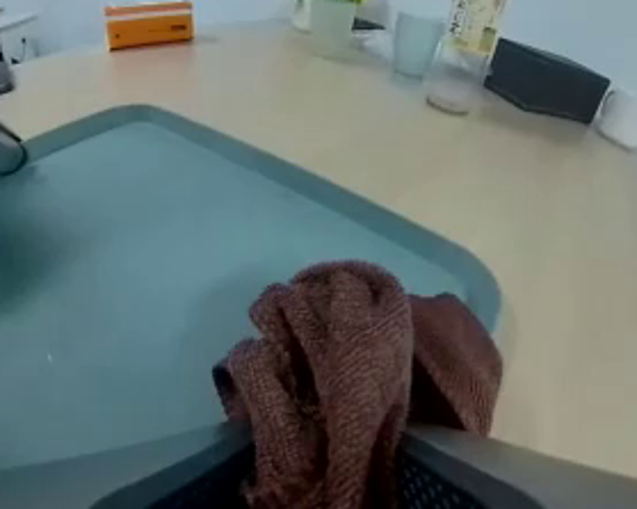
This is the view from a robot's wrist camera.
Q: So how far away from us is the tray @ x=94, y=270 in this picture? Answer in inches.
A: 6.5 inches
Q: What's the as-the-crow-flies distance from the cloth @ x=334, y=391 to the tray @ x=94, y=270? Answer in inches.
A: 5.9 inches
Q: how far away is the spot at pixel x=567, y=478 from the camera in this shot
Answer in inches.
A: 2.2 inches
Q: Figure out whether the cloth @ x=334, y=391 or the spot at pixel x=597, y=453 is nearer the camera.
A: the cloth @ x=334, y=391
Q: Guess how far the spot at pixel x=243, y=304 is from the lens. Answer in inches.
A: 6.4 inches
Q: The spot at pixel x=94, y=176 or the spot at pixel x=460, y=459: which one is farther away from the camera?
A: the spot at pixel x=94, y=176
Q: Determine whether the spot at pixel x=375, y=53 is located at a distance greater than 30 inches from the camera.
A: no
